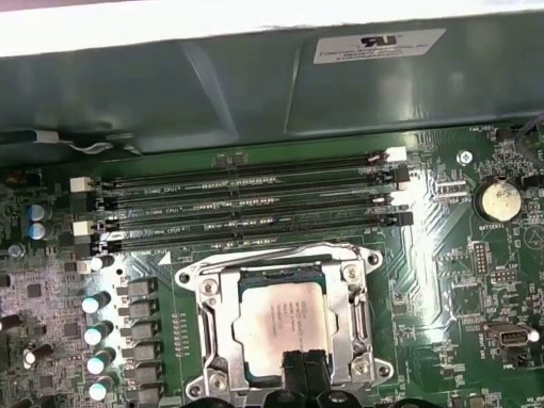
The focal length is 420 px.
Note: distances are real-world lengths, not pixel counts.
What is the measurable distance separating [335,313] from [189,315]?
2.86 inches

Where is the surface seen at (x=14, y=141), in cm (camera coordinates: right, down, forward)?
(-9.8, -2.4, 16.1)

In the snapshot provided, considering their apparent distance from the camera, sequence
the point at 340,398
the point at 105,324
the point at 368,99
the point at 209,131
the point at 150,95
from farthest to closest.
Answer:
the point at 105,324, the point at 209,131, the point at 368,99, the point at 150,95, the point at 340,398

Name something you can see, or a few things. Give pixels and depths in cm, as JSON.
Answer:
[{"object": "cpu", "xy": [283, 317], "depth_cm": 20.5}]

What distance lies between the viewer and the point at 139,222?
0.21 m

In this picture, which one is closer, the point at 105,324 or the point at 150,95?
the point at 150,95

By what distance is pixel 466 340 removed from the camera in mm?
213

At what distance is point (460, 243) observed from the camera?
0.705ft

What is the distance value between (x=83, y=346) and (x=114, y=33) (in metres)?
0.19

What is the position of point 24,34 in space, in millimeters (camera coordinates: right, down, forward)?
(-38, -26, 64)

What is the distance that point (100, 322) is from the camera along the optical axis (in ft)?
0.69

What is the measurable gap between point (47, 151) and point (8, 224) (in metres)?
0.05

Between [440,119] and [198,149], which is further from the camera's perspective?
[198,149]

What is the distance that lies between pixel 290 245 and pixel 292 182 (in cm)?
3.2

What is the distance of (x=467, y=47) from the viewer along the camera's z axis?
4.35 inches

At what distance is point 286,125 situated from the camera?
0.617 feet

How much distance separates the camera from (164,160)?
0.21 metres

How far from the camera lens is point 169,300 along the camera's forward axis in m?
0.21
